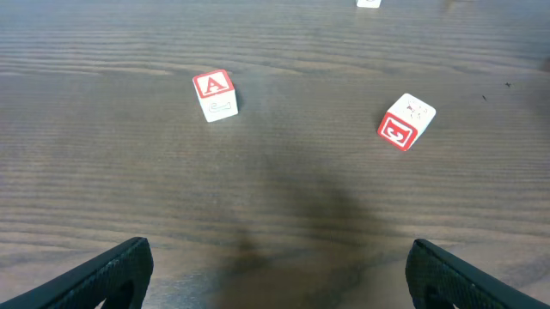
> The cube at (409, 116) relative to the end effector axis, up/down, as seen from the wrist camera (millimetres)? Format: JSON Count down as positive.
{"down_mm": -3}
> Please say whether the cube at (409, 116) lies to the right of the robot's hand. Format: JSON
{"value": true}
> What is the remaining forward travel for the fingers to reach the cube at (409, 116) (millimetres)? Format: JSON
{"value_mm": 141}
